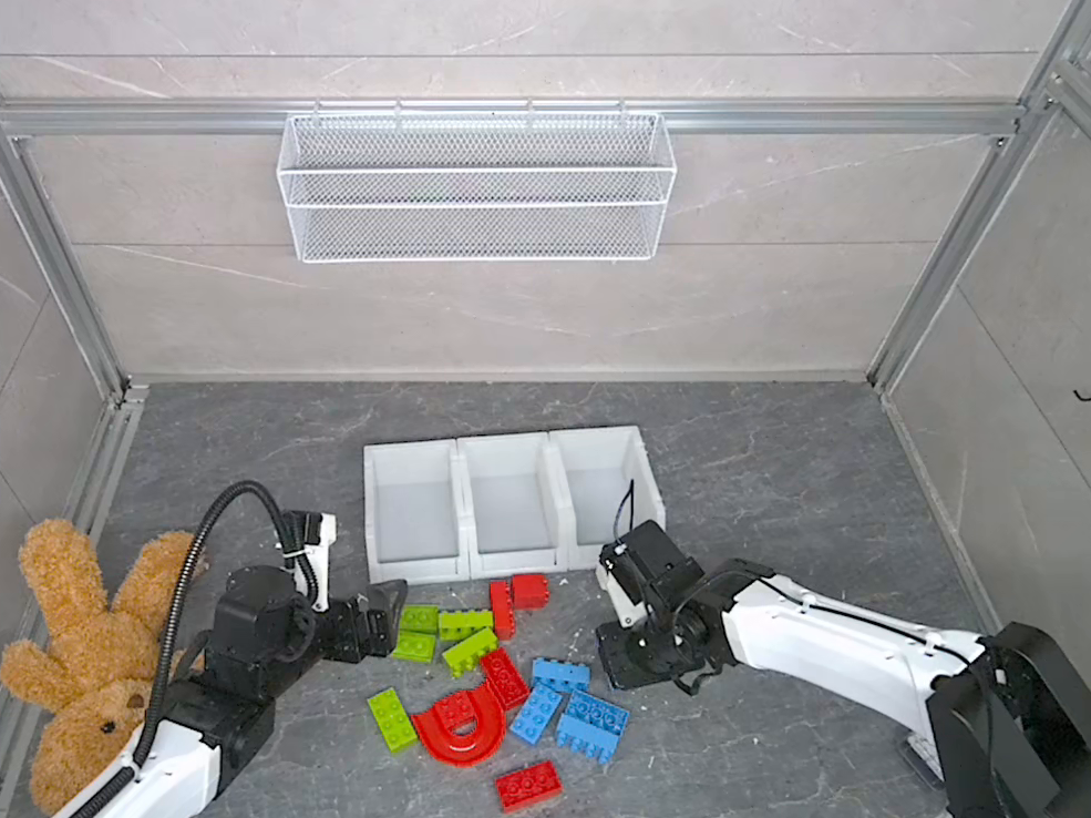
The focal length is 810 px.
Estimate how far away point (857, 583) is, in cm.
101.0
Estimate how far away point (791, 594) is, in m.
0.616
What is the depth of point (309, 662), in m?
0.721
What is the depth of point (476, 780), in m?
0.857
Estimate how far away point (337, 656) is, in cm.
76.2
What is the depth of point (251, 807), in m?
0.839
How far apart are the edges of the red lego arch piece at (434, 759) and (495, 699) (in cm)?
9.0
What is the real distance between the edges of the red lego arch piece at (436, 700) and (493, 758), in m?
0.086
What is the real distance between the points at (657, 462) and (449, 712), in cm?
46.8
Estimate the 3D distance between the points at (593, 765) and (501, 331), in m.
0.619
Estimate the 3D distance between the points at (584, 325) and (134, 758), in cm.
86.4
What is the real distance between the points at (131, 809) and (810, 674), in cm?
47.5
